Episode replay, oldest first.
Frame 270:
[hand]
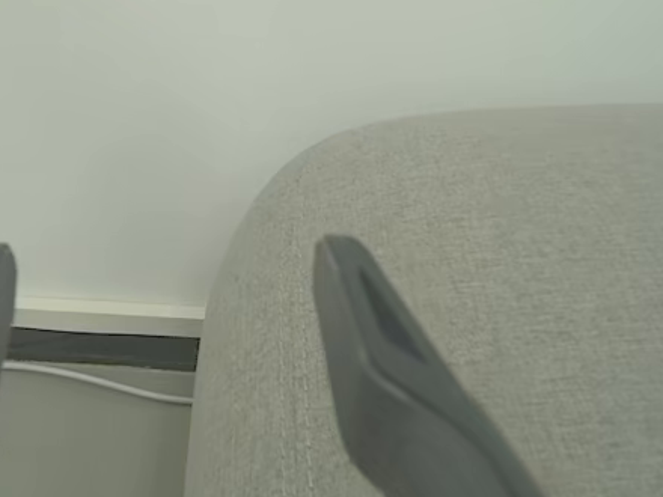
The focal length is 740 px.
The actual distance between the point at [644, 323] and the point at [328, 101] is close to 32 cm.
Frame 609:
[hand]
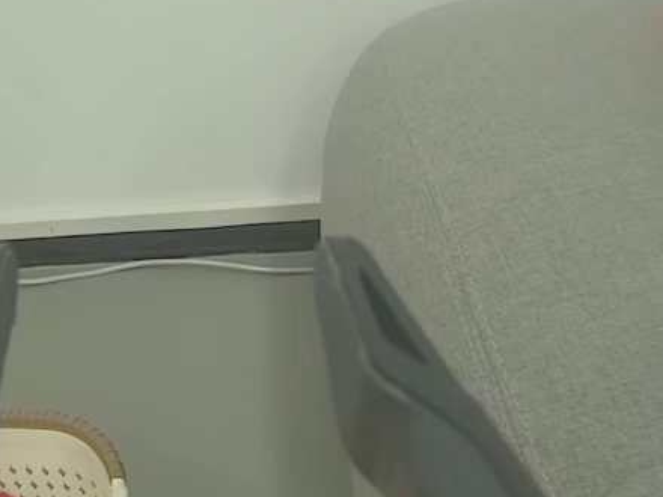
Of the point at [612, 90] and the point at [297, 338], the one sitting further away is the point at [297, 338].
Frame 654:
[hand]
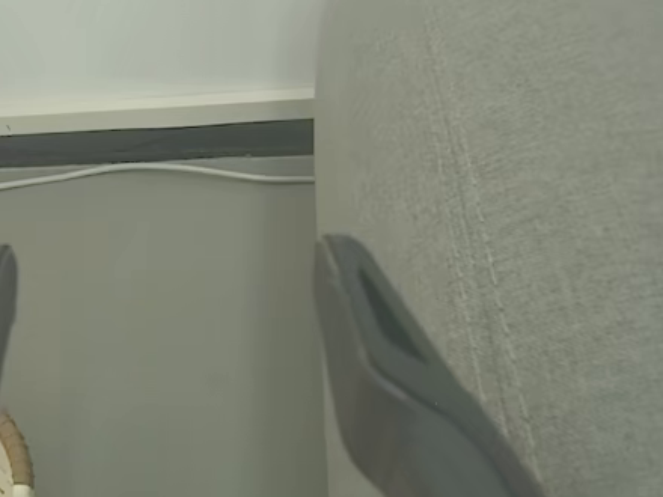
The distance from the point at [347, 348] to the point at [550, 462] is 8 cm.
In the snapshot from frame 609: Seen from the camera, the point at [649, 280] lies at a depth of 29 cm.
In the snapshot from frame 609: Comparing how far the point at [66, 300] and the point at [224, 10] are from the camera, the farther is the point at [66, 300].
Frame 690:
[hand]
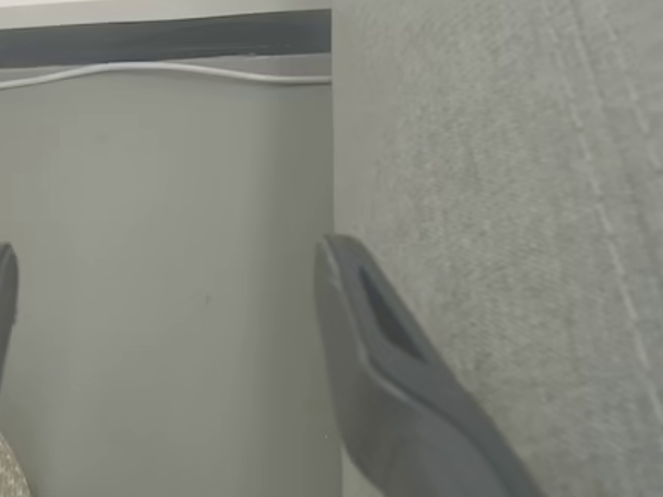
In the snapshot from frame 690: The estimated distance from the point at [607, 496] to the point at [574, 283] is 3 cm.
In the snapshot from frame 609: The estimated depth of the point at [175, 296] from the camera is 81 cm.
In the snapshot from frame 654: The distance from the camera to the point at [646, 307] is 17 cm.
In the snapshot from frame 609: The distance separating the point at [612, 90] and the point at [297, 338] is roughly 45 cm.
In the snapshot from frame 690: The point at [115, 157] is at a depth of 57 cm.
